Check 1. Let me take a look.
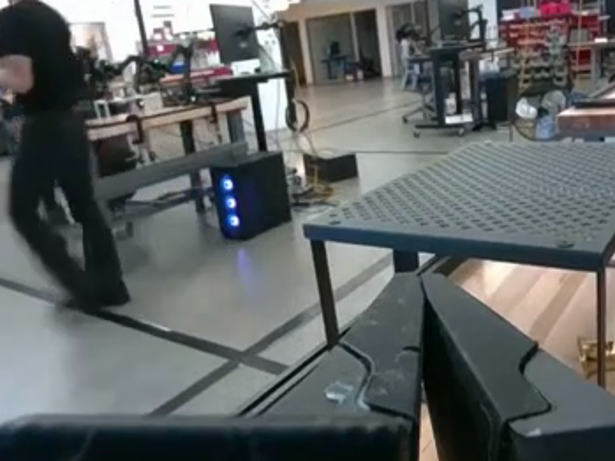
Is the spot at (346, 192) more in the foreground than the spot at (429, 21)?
Yes.

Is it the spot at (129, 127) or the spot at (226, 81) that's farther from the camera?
The spot at (226, 81).

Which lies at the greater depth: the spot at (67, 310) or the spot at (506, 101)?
The spot at (506, 101).

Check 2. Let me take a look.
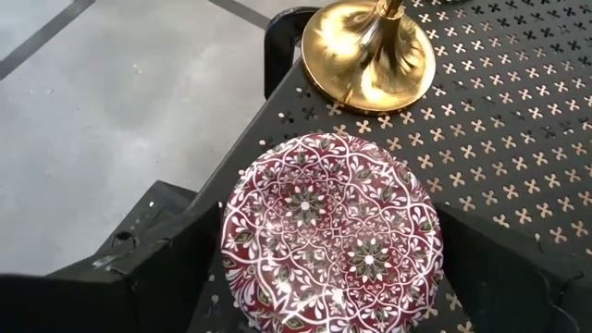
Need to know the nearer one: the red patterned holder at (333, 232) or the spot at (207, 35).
The red patterned holder at (333, 232).

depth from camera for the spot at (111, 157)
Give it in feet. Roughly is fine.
3 ft.

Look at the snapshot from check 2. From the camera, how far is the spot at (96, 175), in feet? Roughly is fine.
3 ft.

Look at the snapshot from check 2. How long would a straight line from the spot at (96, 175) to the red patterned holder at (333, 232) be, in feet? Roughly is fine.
4 ft.

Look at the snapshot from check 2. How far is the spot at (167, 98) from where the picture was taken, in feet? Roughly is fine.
4 ft.

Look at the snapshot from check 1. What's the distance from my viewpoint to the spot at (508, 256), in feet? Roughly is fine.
1 ft.

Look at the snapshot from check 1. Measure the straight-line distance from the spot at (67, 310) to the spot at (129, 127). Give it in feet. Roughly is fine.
3 ft.

